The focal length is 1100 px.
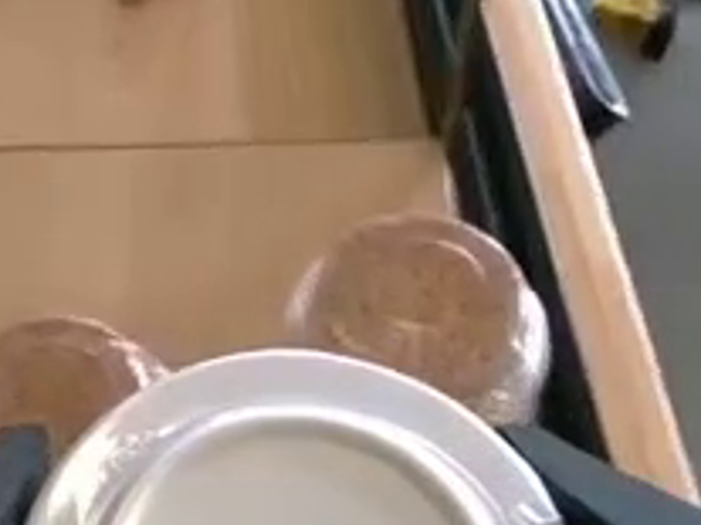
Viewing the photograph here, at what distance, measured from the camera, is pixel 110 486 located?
79 mm

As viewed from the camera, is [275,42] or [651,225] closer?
[275,42]

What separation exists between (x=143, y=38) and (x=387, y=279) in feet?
0.71

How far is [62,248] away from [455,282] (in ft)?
0.35

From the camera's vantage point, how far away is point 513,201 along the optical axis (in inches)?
11.62

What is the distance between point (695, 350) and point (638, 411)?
1133 mm

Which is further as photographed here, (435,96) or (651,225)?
(651,225)

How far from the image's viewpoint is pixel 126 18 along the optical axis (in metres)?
0.36

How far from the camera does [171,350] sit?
22.2 centimetres

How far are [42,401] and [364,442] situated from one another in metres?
0.08

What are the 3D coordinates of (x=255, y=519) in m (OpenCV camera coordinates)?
(-0.007, 0.018, 0.078)

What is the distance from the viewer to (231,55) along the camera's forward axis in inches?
13.87

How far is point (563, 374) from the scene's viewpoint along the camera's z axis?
25.5cm

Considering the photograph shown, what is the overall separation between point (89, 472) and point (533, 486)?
0.03 metres

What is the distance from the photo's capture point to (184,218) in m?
0.25

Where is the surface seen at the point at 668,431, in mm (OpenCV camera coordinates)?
(70, 39, 262)

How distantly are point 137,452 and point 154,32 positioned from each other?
295 mm

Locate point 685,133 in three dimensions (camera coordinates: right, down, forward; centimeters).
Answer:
(44.5, -17.4, 157.8)

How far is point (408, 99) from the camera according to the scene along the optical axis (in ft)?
1.13

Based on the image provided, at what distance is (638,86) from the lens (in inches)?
64.23
